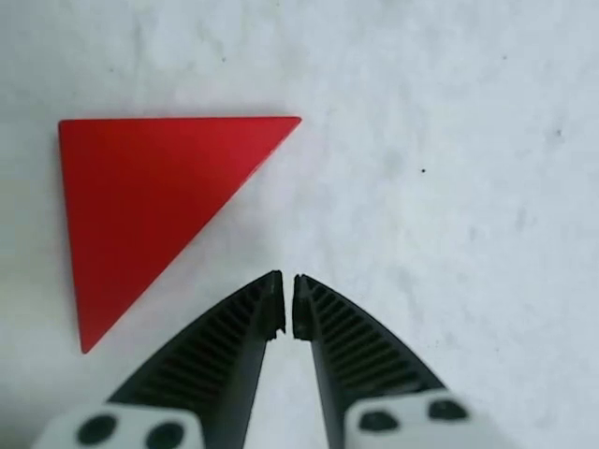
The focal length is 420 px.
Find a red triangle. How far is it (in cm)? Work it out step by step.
Position in the image: (132, 200)
Opposite edges: (67, 120), (194, 237)
Size in the image = sqrt((194 - 67)^2 + (237 - 120)^2) = 173 px
Actual size: about 4.8 cm
Depth = focal length * actual size / size in the image = 420 * 4.8 / 173 = 11.7 cm
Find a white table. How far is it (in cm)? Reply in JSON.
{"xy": [449, 140], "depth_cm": 14.5}
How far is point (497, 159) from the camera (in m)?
0.148
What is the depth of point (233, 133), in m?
0.127
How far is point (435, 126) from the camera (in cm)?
14.4
